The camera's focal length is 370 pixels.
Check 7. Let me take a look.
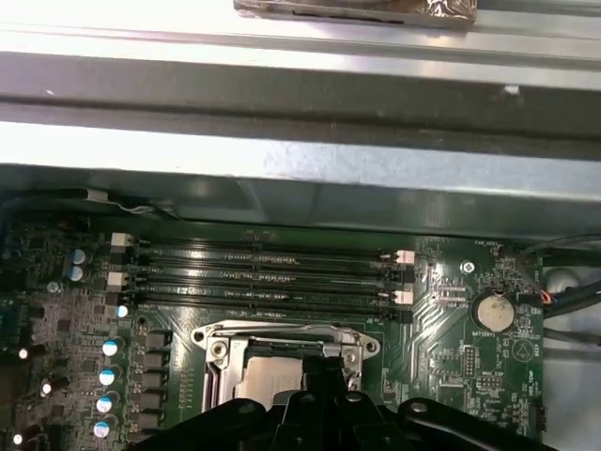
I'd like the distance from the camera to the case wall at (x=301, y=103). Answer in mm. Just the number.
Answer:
60
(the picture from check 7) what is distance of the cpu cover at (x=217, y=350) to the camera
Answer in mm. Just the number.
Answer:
198
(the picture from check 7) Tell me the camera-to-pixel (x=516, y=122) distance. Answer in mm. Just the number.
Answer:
60
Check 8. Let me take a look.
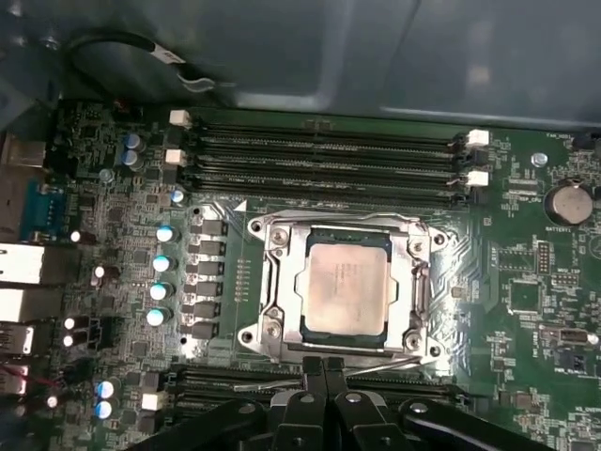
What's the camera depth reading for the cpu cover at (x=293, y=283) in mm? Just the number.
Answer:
183
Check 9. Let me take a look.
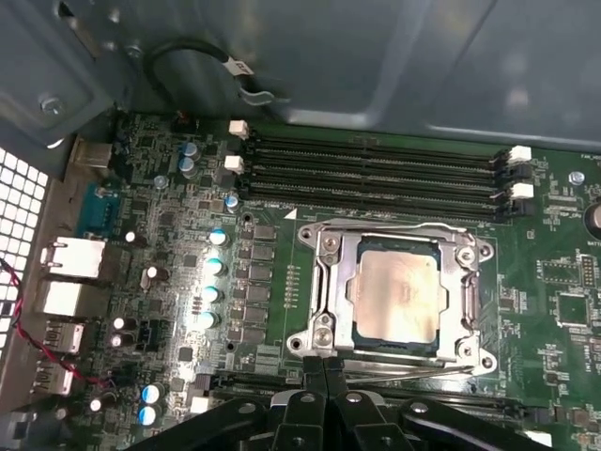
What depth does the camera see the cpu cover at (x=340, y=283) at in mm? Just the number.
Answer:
185
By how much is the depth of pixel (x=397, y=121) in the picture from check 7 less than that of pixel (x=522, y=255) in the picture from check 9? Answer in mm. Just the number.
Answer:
134
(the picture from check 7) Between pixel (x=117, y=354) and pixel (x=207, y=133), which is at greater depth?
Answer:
pixel (x=117, y=354)
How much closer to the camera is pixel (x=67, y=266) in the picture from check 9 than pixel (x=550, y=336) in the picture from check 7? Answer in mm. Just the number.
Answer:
56
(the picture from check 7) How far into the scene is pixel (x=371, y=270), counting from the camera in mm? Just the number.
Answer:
204
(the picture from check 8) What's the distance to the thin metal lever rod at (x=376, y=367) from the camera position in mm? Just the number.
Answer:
182
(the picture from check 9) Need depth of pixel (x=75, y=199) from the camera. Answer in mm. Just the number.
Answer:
181
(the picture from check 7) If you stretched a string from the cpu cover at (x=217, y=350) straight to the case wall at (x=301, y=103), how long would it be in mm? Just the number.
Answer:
168
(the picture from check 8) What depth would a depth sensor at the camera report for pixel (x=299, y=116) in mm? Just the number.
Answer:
199
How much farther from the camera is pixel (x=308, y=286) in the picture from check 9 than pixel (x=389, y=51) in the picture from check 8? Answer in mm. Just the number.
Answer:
46
